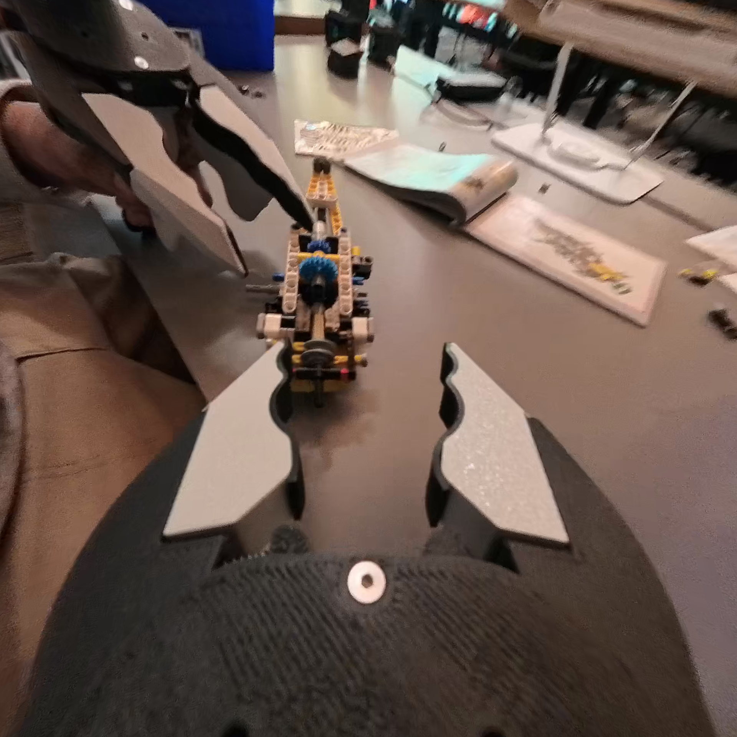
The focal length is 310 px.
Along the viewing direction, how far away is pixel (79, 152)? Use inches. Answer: It's roughly 7.2 inches from the lens.
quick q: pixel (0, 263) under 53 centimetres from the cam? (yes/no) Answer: No.
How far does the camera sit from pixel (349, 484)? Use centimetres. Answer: Approximately 16.2 centimetres.
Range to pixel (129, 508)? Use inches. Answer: 2.5 inches.
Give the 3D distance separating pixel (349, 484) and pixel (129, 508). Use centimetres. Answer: 11.0 centimetres
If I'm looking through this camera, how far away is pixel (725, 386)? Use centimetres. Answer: 23.6 centimetres or so.
